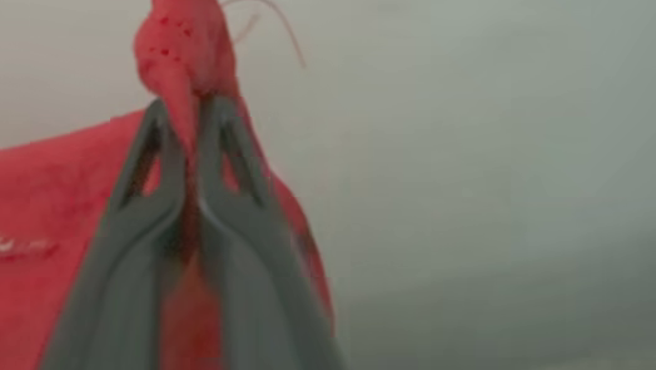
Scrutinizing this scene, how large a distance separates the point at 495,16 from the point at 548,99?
56 mm

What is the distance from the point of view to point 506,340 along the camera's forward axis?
42.7 centimetres

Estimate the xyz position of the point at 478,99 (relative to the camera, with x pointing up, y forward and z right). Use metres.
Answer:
(0.042, 0.311, 0.070)

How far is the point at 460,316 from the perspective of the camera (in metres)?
0.406

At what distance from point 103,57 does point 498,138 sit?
0.197 m

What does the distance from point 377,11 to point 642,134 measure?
0.159 m

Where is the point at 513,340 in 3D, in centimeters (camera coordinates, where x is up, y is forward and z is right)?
(-9.2, 42.8, 11.0)

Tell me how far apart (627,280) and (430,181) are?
15.2 cm

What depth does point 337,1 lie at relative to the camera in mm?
264

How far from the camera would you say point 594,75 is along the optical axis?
315mm

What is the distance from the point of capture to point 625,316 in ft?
1.419

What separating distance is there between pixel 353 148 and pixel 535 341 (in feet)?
0.644

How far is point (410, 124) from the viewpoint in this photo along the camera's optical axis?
312mm

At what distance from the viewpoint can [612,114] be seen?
0.332 m

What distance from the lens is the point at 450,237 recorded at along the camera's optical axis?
1.194ft

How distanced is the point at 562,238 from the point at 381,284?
0.333ft

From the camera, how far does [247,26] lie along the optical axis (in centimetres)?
26.2

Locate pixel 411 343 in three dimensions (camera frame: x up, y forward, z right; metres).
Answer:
(-0.093, 0.412, 0.047)
